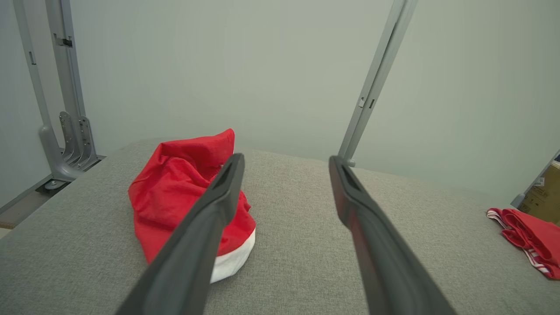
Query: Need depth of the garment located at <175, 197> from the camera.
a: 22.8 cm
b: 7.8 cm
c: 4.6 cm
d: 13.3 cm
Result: a
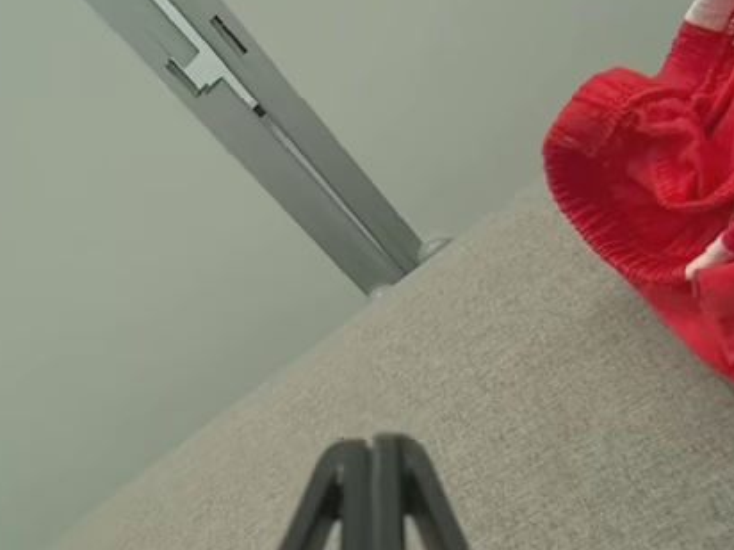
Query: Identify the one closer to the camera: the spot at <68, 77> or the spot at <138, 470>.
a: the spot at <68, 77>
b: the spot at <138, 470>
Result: a
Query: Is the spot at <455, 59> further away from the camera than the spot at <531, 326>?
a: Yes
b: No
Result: a
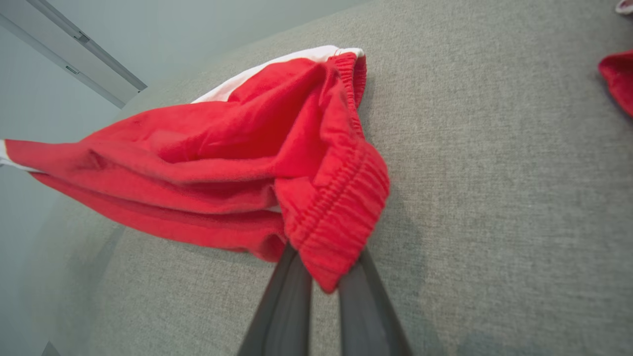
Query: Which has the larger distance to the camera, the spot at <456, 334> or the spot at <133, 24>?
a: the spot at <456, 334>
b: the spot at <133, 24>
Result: b
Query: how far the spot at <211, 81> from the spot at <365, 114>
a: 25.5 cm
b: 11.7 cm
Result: a
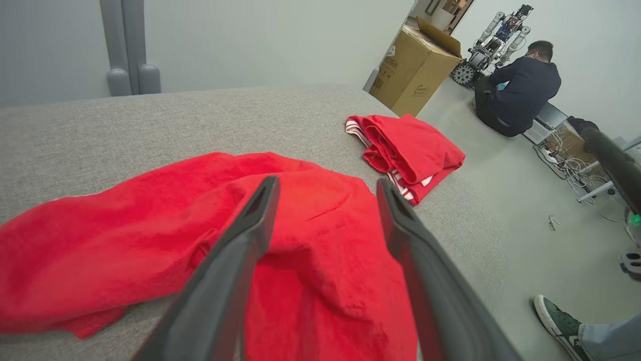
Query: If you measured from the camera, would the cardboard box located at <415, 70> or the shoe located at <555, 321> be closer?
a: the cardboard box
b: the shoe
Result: b
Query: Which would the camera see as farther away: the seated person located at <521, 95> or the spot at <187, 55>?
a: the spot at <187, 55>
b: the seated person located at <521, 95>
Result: b
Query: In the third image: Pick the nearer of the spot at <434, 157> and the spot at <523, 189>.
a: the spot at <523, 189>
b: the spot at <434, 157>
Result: a
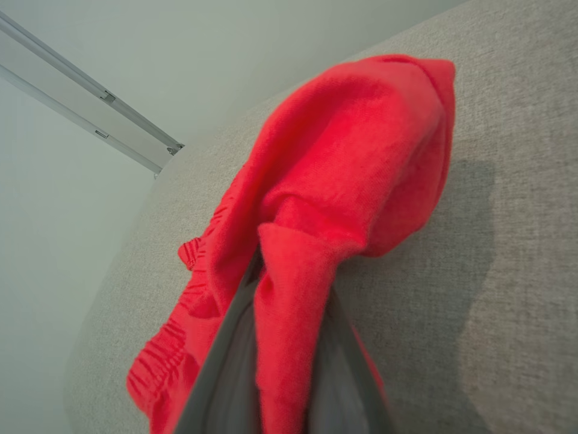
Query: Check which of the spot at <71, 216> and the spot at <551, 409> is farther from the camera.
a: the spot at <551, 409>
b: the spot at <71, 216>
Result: b
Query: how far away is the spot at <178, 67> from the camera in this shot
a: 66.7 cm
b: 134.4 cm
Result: a
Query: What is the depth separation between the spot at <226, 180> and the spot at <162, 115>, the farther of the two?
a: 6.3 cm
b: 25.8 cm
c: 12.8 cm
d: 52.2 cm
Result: d
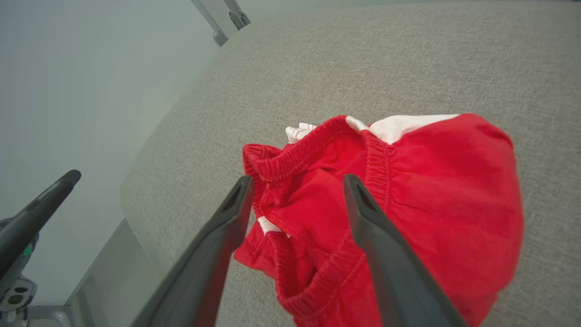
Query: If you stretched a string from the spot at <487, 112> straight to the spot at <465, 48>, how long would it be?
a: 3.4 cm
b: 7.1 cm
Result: b
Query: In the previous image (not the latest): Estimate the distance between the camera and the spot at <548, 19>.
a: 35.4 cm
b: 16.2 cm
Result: b
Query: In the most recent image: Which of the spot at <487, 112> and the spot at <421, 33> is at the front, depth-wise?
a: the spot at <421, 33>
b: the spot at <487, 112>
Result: b
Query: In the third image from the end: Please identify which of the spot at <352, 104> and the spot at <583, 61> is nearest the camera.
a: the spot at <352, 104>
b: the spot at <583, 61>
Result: a
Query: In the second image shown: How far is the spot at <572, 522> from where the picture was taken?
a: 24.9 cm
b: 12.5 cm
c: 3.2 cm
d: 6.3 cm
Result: a
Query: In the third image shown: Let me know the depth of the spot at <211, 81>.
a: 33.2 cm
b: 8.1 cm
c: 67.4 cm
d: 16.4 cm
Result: a
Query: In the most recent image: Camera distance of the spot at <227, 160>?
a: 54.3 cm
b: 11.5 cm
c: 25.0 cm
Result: c
